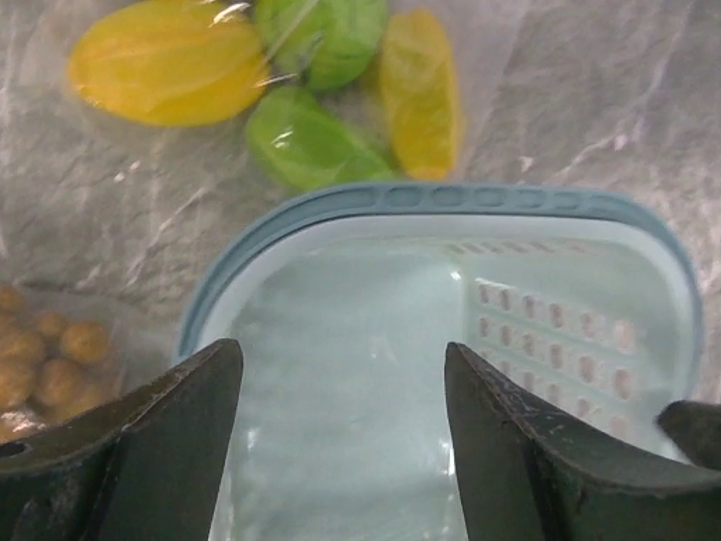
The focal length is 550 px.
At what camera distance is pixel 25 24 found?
0.948 ft

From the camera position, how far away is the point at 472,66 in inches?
14.02

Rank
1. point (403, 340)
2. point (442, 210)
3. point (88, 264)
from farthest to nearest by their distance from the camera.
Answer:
point (403, 340) → point (88, 264) → point (442, 210)

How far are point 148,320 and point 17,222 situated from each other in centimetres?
8.8

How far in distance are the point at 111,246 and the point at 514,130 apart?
266mm

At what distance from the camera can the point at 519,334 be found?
31.7cm

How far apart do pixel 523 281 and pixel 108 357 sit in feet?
0.725

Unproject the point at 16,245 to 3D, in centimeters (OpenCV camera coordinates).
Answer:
(-19.0, -1.4, 30.1)

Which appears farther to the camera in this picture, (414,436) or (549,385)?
(414,436)

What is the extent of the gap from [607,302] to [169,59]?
231 mm

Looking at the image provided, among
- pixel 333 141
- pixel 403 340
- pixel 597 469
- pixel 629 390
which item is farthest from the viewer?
pixel 403 340

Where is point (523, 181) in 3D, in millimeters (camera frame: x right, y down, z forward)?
(112, -61, 376)

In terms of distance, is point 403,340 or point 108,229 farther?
point 403,340

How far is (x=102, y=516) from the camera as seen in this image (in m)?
0.070

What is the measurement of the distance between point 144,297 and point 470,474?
26.2cm

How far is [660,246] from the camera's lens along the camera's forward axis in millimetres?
203

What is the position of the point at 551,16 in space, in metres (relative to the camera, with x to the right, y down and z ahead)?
(0.127, -0.170, 0.366)

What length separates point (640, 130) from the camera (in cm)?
39.6

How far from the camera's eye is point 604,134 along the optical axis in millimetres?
388

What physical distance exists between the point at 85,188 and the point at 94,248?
0.034 meters

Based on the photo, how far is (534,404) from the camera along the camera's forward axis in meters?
0.097

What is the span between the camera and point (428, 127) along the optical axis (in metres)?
0.305

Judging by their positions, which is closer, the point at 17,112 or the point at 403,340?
the point at 17,112
